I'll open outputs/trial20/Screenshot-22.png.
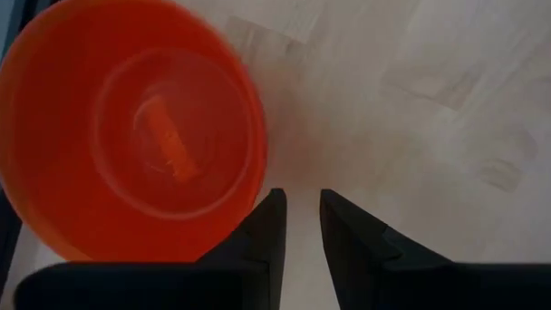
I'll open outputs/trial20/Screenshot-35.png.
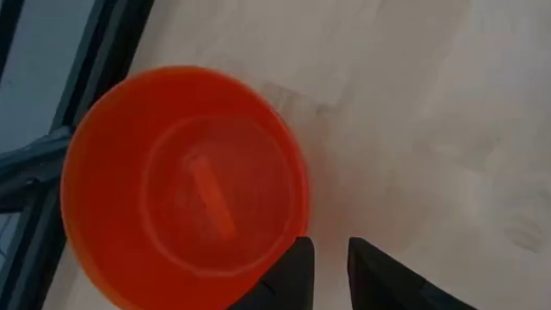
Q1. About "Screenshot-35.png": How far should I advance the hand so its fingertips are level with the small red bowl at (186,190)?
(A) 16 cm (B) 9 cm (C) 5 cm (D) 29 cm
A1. B

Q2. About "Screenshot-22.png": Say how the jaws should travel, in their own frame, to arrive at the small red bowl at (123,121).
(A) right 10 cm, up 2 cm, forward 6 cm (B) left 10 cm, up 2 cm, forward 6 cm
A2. B

